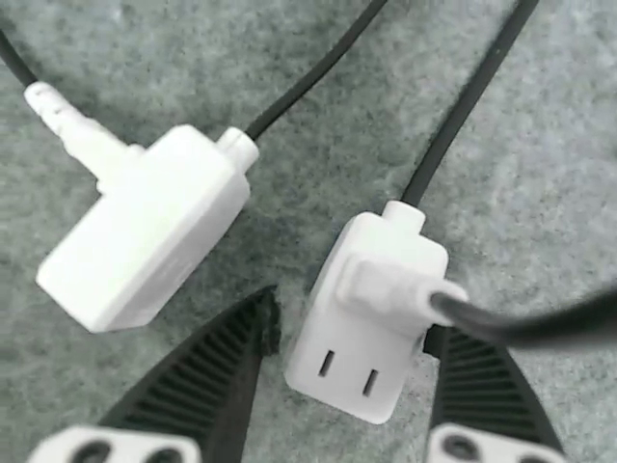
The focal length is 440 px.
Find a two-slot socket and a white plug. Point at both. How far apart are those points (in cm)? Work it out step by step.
Two-slot socket: at (329, 359), depth ~ 10.8 cm
White plug: at (369, 317), depth ~ 10.6 cm
Difference across the image ~ 1.4 cm
Depth difference = 10.8 - 10.6 = 0.2 cm
Straight-line distance = sqrt(difference across the image**2 + depth difference**2) = sqrt(1.4**2 + 0.2**2) = 1.4 cm
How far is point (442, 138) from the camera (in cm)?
13.4
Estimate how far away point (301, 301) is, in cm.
13.3
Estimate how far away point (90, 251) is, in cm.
9.7
